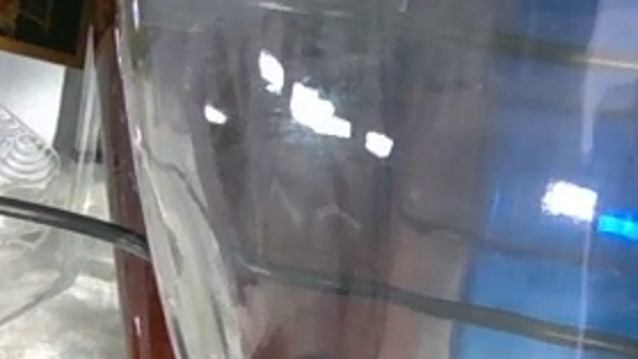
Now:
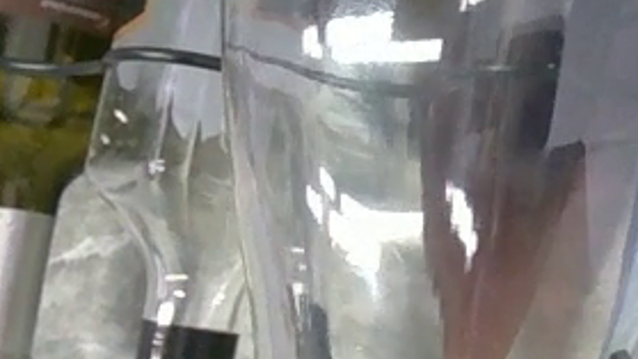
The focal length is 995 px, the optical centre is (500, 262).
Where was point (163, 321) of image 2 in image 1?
out of view
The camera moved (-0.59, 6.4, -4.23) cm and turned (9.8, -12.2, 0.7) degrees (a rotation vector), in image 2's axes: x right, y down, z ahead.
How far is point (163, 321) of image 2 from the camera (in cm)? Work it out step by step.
Same point in image 1: out of view, so can't triangulate
Estimated depth ≈ 29.2 cm
